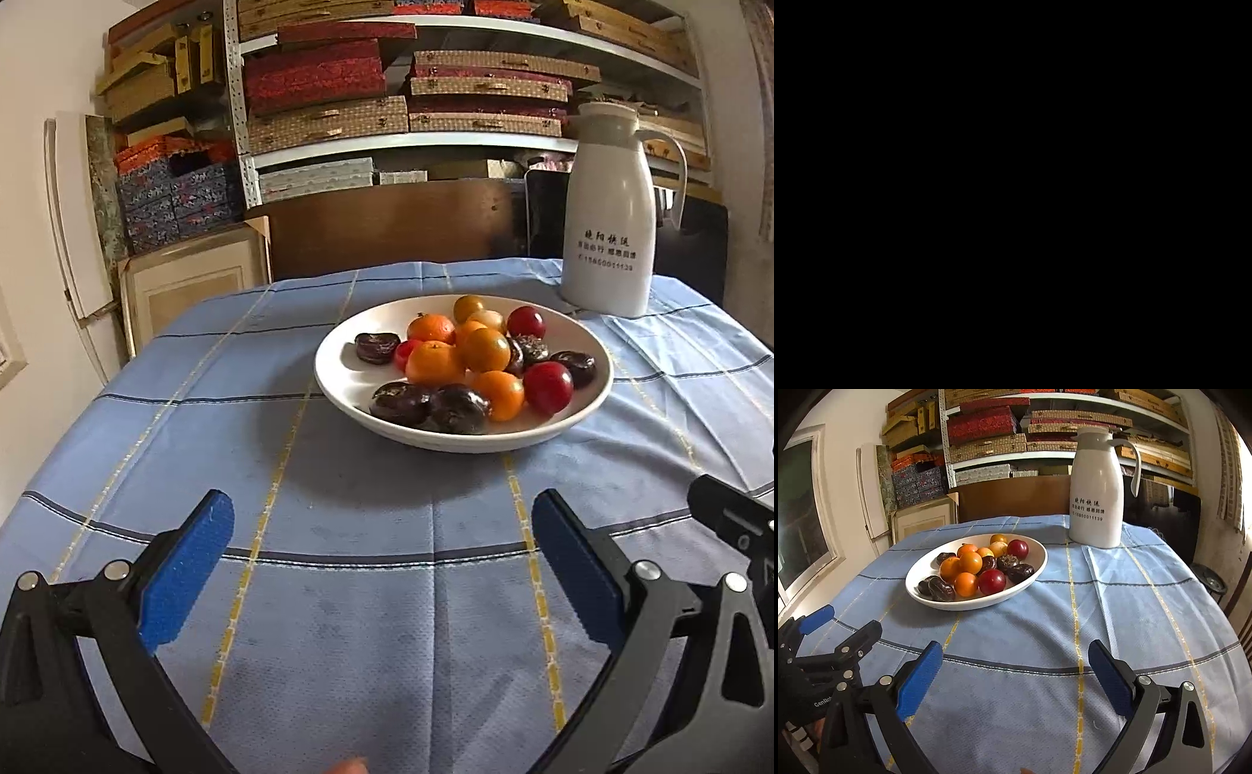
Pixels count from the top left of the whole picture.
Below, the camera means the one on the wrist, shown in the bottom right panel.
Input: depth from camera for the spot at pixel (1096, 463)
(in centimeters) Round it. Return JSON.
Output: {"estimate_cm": 30}
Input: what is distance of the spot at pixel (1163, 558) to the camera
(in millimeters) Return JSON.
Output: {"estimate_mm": 311}
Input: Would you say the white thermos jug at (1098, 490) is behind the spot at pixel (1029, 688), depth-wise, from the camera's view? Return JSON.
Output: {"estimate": true}
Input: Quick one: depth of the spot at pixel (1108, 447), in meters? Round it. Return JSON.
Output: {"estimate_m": 0.27}
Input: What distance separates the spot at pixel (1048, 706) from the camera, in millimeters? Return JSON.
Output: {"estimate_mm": 138}
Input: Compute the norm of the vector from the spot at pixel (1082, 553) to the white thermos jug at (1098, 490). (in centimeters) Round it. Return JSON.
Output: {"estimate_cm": 15}
